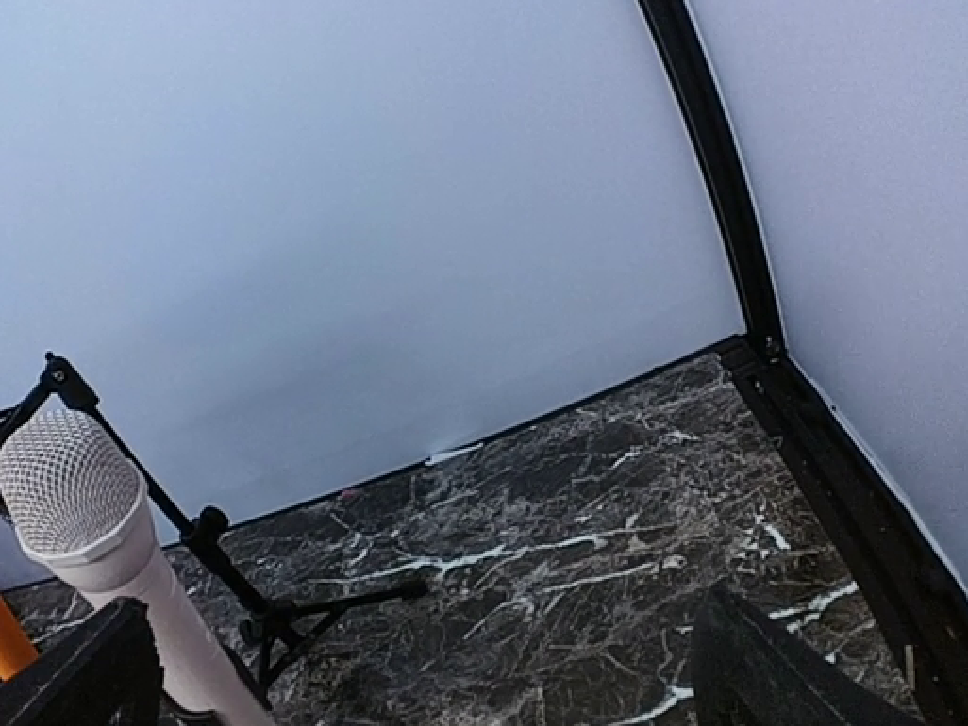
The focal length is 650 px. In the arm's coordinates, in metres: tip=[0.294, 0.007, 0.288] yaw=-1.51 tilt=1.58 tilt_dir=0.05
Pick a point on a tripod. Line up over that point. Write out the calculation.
Tripod: pixel (272, 623)
Where the gripper would land: below the picture
Error right in the picture ≈ -0.243 m
Error up in the picture ≈ 0.246 m
Picture right, in the arm's axes = (cos(yaw), sin(yaw)) = (cos(-1.51), sin(-1.51)) = (0.061, -0.998)
Picture up, in the arm's axes = (-sin(yaw), cos(yaw)) = (0.998, 0.061)
Move = error right × picture right + error up × picture up = -0.243 × (0.061, -0.998) + 0.246 × (0.998, 0.061) = (0.231, 0.258) m
New position = tip + move = (0.294, 0.007) + (0.231, 0.258) = (0.525, 0.265) m
Distance to move = √(0.231² + 0.258²) = 0.346 m
Lined up before the move (within 0.02 m)? 0.346 ≥ 0.02, so no
